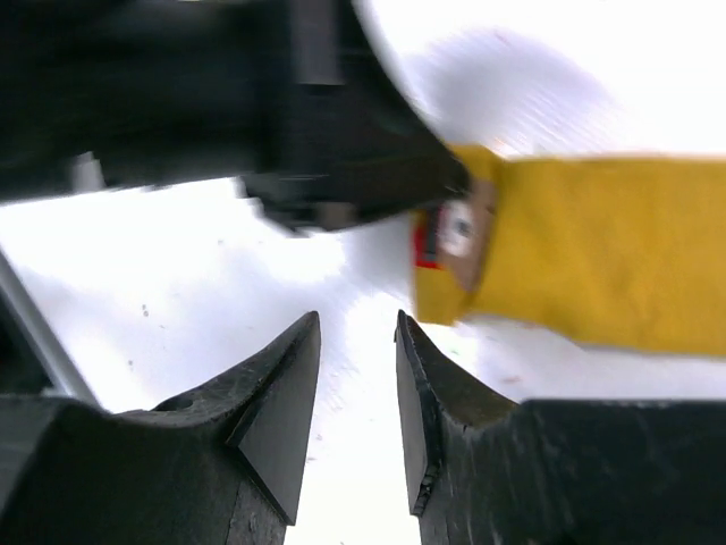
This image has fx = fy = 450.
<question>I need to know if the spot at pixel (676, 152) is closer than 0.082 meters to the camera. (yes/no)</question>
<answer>No</answer>
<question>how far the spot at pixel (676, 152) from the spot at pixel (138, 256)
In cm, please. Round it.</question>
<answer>34 centimeters</answer>
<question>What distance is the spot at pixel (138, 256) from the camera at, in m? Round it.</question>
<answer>0.33 meters</answer>
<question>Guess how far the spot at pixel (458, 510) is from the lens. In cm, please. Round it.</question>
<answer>6 centimeters</answer>
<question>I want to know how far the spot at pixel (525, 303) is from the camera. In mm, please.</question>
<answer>206 millimeters</answer>
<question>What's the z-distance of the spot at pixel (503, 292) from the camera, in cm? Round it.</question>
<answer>21 centimeters</answer>
